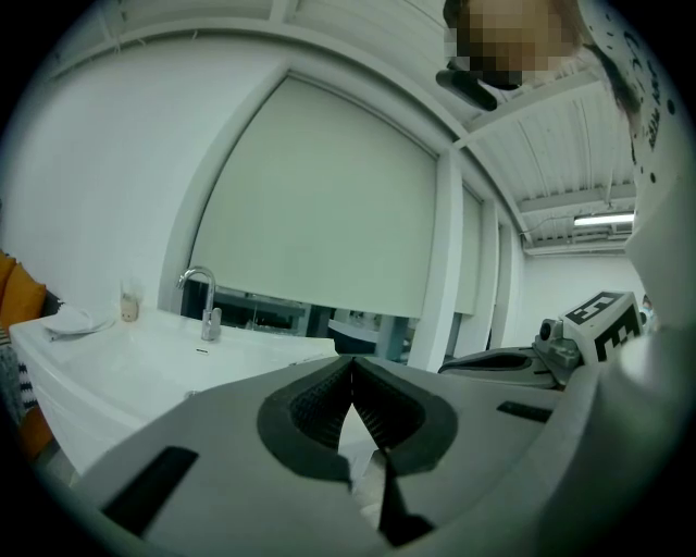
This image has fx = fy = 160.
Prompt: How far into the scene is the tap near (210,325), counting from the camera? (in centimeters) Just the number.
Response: 43.7

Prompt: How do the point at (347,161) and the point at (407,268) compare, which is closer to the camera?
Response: point at (347,161)

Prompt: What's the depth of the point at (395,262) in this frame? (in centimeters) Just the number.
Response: 109.3

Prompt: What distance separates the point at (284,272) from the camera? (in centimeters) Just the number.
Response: 79.1

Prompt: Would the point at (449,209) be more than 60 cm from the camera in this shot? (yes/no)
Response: yes

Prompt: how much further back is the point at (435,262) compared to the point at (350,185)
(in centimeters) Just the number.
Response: 29.0

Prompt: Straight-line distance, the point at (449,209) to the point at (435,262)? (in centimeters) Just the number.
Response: 47.1

